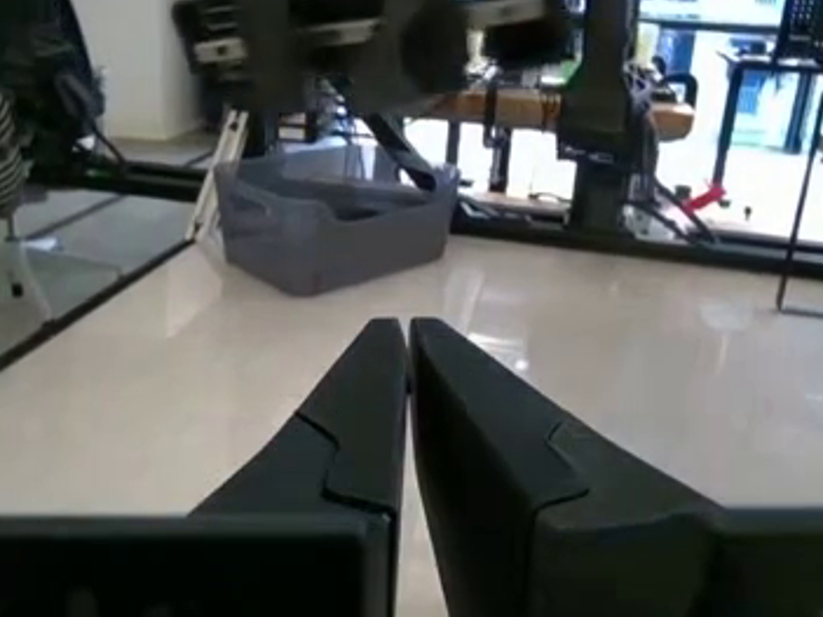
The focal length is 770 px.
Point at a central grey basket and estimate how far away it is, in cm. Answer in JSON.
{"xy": [331, 226], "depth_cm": 61.3}
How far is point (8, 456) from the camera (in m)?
0.402
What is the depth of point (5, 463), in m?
0.395
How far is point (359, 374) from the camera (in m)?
0.086
